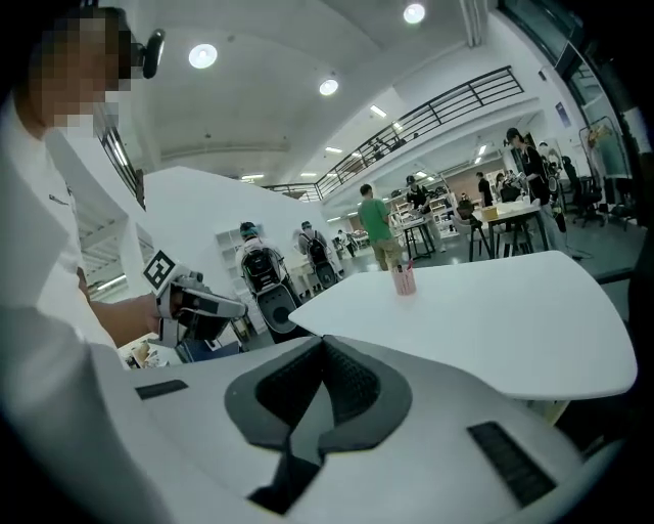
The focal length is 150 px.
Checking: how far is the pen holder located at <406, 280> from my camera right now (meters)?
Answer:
0.56 m
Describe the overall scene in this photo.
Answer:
A wide view shows a bright, white-walled indoor workspace with a high ceiling and a railed upper level. Several people stand or work around tables, and a person in a white shirt at the left holds a handheld device with a black-and-white square marker. A dark gripper is in the foreground, in front of a white table with a pink container on it.
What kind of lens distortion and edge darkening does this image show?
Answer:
Fisheye curvature with black corners
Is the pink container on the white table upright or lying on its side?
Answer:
Upright
